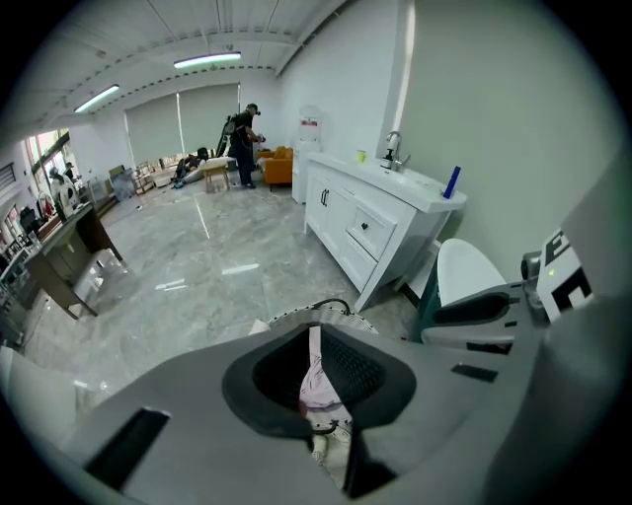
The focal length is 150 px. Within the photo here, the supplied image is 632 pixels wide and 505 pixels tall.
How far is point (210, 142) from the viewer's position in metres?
3.283

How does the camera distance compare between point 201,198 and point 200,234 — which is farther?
point 201,198

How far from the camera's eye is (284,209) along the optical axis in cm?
199.2

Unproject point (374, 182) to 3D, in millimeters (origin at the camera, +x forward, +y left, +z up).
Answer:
(591, -251, 314)

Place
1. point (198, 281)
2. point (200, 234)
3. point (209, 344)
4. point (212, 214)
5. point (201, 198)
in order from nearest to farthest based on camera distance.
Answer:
point (209, 344)
point (198, 281)
point (200, 234)
point (212, 214)
point (201, 198)

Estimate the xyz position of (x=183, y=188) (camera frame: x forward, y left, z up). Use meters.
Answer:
(2.643, 3.135, 1.553)

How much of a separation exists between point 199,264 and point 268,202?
4.489ft

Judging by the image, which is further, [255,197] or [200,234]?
[255,197]

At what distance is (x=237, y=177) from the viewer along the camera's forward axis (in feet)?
10.511

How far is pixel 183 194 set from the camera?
2.359 meters

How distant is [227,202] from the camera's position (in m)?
2.087

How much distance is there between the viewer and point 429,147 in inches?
30.55

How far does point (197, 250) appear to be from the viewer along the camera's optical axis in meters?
1.259

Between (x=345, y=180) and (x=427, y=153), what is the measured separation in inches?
27.85

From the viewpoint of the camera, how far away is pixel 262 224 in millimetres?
1667

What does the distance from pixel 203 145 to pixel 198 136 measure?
313mm

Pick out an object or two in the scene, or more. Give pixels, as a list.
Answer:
- cloth (318, 381)

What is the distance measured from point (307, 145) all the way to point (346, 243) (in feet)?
5.286
